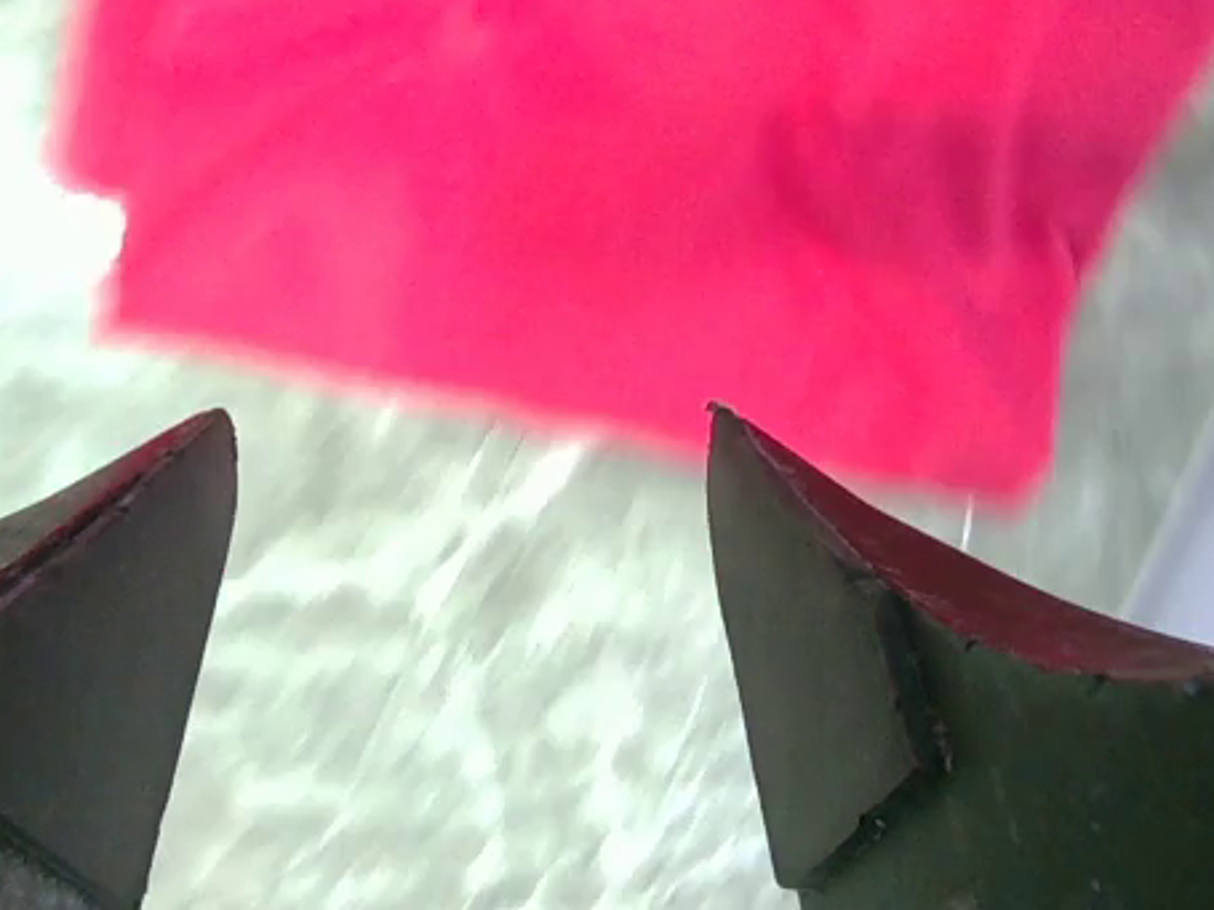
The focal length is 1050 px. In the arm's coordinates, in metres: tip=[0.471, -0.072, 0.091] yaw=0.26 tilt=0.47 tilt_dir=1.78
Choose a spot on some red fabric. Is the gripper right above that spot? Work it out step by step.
Red fabric: at (593, 46)
Spot straight below the gripper: (476, 238)
Error right in the image ≈ 0.024 m
Error up in the image ≈ 0.040 m
Image right, in the arm's axes = (cos(yaw), sin(yaw)) = (cos(0.26), sin(0.26)) = (0.966, 0.257)
Image up, in the arm's axes = (-sin(yaw), cos(yaw)) = (-0.257, 0.966)
Move = error right × image right + error up × image up = 0.024 × (0.966, 0.257) + 0.040 × (-0.257, 0.966) = (0.013, 0.045) m
New position = tip + move = (0.471, -0.072) + (0.013, 0.045) = (0.484, -0.027) m
Distance to move = √(0.013² + 0.045²) = 0.047 m
Lined up (within 0.02 m)? 0.047 ≥ 0.02, so no
